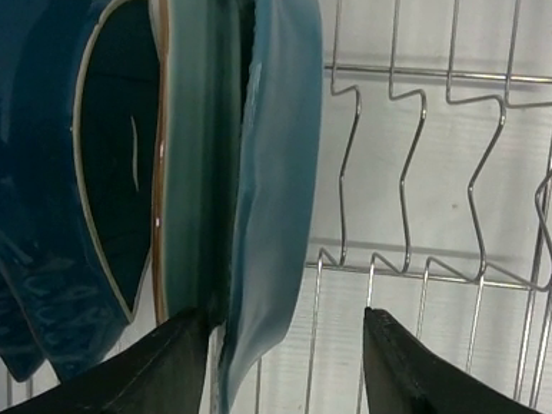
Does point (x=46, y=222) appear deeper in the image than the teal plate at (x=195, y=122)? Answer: yes
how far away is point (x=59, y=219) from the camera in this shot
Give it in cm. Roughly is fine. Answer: around 22 cm
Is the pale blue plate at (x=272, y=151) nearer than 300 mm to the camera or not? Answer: yes
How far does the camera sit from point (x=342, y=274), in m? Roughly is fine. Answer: around 0.33 m
